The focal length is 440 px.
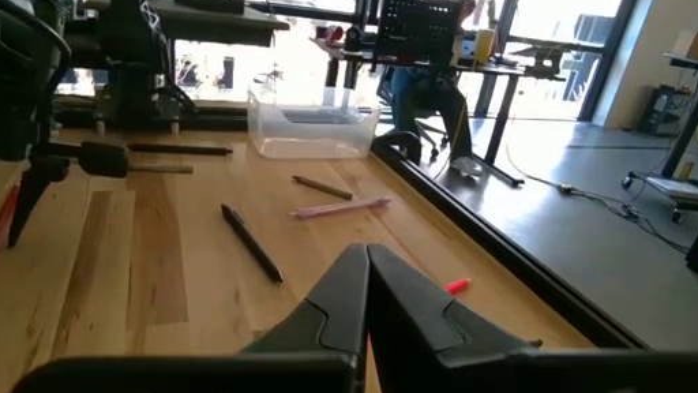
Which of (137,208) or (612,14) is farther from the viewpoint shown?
(612,14)

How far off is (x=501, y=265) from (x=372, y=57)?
213.9 cm

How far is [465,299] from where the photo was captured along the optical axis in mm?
419

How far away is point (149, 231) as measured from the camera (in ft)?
1.41

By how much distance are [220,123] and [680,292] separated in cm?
241.9

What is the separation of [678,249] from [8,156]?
3.21 metres

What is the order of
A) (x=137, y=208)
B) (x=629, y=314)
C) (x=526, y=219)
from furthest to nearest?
(x=526, y=219) → (x=629, y=314) → (x=137, y=208)

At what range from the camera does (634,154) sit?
4.39m

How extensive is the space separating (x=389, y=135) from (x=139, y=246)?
452 mm

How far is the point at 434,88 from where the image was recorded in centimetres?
327.9

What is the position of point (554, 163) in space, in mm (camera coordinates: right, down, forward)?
(1706, -281, 3744)

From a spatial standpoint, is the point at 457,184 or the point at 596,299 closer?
the point at 596,299

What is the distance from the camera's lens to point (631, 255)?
2.49 meters

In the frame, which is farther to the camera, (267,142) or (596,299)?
(596,299)

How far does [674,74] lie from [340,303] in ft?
20.05

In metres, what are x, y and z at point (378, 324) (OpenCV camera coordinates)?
(0.006, 0.025, 0.088)

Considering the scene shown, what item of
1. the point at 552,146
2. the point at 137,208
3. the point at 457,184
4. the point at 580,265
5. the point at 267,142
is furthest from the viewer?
the point at 552,146

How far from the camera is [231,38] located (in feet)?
3.66

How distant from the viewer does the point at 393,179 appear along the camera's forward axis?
66.2 cm

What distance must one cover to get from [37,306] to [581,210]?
319.1 centimetres

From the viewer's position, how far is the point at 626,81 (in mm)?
4766

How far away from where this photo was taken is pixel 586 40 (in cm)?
463.3

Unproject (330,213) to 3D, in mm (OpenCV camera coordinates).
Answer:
(-23, 20, 528)
